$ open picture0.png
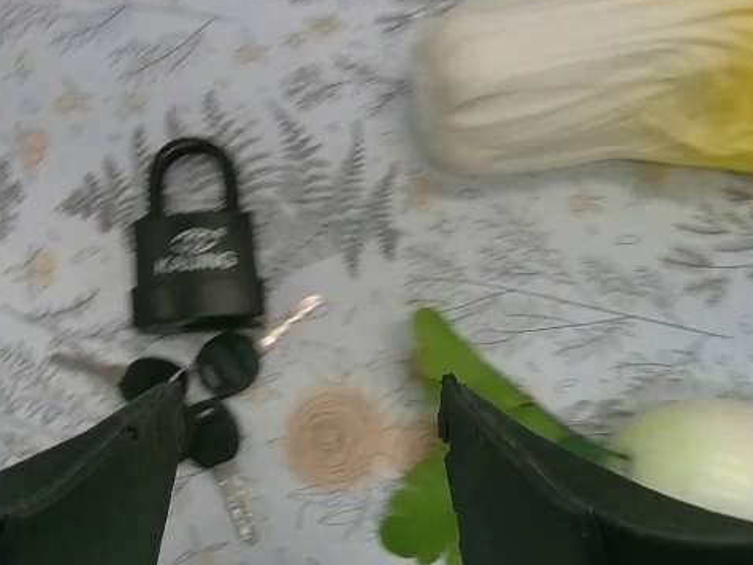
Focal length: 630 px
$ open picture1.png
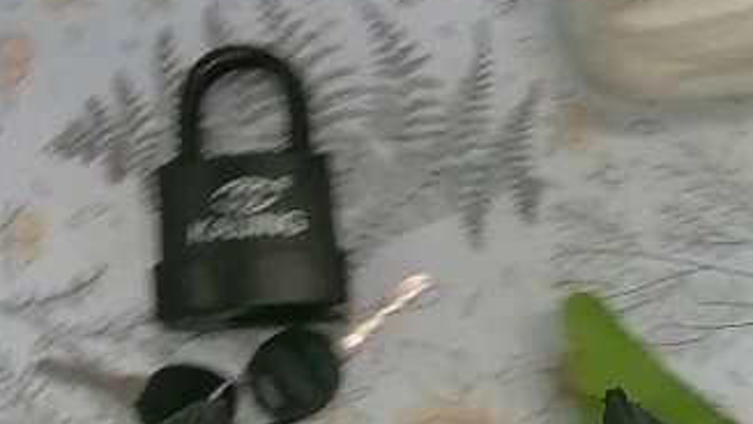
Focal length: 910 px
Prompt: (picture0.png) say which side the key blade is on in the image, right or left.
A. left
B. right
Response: A

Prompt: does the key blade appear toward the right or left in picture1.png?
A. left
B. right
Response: A

